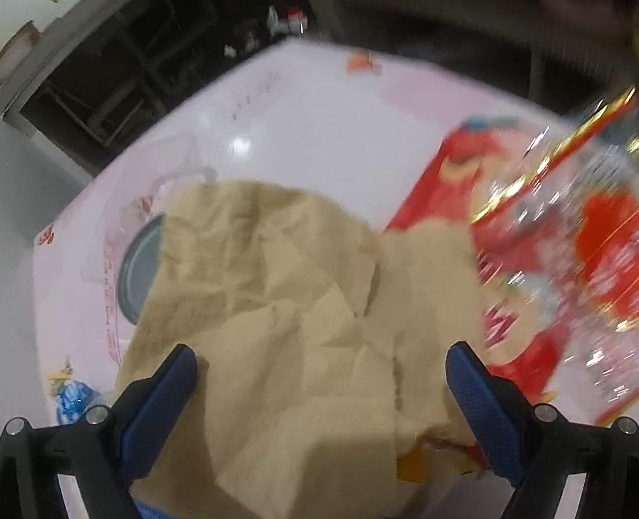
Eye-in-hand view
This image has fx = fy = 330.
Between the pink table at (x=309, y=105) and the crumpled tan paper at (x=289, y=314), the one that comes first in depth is the crumpled tan paper.
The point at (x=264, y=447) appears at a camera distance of 99 millimeters.
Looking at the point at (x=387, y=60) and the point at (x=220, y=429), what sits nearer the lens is the point at (x=220, y=429).
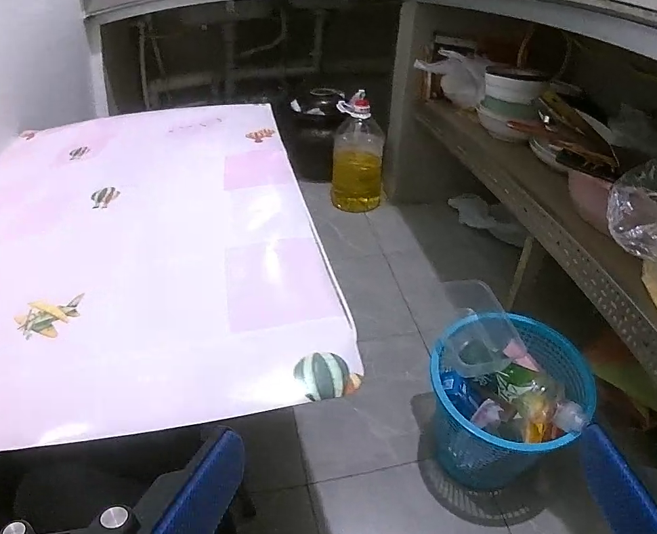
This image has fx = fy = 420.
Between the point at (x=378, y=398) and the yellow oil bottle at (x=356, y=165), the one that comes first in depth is the point at (x=378, y=398).
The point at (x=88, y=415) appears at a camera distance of 196 millimeters.
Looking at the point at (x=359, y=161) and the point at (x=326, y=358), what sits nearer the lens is the point at (x=326, y=358).
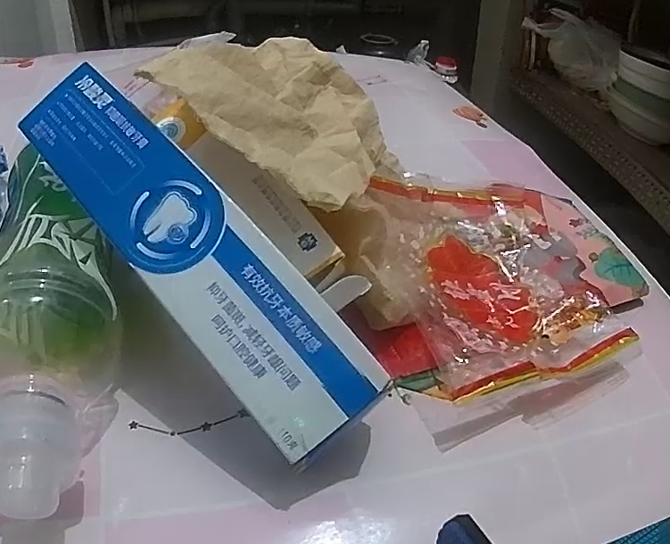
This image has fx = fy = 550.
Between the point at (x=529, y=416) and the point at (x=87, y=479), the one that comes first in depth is the point at (x=87, y=479).
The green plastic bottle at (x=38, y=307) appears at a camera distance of 184 millimeters.
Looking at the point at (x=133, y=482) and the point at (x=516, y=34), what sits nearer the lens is the point at (x=133, y=482).
